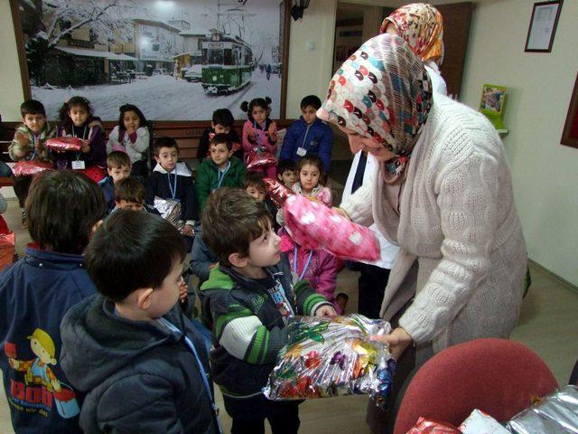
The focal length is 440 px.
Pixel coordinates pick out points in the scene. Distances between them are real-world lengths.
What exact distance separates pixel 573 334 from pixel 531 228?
3.69 ft

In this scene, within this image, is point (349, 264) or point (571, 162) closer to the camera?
point (349, 264)

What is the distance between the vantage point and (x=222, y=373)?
1.39m

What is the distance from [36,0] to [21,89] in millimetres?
844

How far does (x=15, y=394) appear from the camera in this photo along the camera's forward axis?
1.25 m

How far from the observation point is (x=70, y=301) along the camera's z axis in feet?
3.78

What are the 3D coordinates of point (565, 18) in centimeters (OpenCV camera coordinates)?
(203, -146, 324)

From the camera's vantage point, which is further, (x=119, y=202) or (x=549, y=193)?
(x=549, y=193)

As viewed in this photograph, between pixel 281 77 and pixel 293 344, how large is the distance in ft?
14.8

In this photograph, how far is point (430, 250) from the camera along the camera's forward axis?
1226 millimetres

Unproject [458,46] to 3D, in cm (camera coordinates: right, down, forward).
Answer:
(162, -163, 422)

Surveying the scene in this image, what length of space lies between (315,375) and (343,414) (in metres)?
1.10

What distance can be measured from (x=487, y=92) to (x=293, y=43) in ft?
7.50

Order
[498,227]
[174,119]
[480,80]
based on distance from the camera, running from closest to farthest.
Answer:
[498,227] < [480,80] < [174,119]

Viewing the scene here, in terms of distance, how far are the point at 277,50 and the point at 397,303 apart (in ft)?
14.2

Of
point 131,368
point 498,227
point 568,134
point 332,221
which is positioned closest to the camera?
point 131,368

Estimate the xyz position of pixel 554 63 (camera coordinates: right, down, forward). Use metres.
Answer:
(2.02, -1.16, 3.36)

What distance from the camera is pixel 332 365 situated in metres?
1.13

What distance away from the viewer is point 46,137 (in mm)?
3879

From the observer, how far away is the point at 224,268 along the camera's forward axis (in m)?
1.34

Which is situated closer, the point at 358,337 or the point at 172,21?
the point at 358,337

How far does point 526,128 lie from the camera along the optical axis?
366 cm

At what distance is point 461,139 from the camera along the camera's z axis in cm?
105
